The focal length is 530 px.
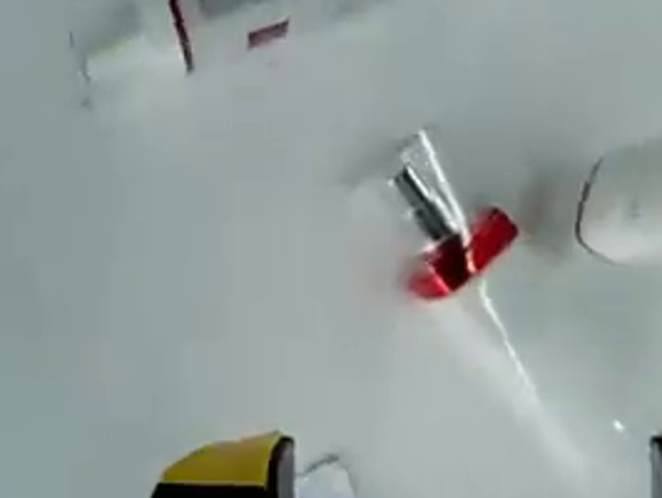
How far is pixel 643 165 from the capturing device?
0.146 metres

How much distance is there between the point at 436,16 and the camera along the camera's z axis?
20.2 cm

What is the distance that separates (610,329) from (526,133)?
9.6cm

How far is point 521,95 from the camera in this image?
207 millimetres

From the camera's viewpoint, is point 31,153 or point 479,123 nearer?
point 31,153

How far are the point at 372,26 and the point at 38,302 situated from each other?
16.7 cm

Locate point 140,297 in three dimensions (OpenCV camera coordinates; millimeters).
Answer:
(-69, 18, 180)

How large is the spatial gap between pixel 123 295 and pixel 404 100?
5.07 inches

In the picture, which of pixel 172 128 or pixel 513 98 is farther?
pixel 513 98

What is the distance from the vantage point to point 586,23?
0.705ft

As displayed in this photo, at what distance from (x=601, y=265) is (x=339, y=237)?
0.116 m

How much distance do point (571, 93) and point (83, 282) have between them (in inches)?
8.53

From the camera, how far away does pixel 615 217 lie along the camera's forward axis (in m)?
0.156

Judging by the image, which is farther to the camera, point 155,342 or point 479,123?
point 479,123

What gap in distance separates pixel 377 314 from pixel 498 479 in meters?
0.088

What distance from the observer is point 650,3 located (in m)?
0.223

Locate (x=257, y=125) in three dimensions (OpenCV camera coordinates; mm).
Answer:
(-28, -44, 189)

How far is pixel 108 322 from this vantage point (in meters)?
0.178

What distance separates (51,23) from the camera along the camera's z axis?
0.177 meters

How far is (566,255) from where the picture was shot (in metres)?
0.206

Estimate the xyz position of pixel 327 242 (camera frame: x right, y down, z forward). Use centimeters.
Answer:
(-0.1, -0.2, 19.1)
